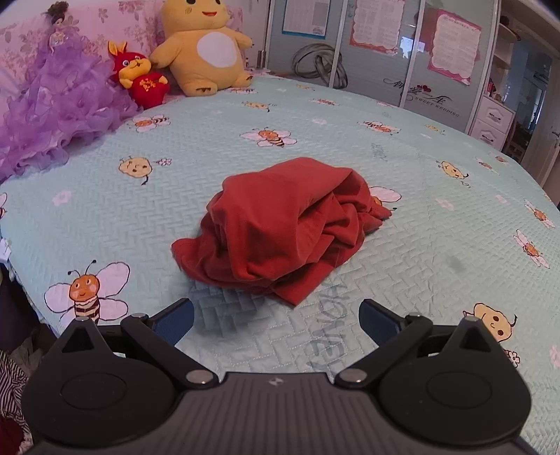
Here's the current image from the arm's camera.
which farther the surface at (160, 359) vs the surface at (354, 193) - The surface at (354, 193)
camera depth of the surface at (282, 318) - 28.7 centimetres
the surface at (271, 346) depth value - 26.0 centimetres
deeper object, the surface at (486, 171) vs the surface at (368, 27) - The surface at (368, 27)
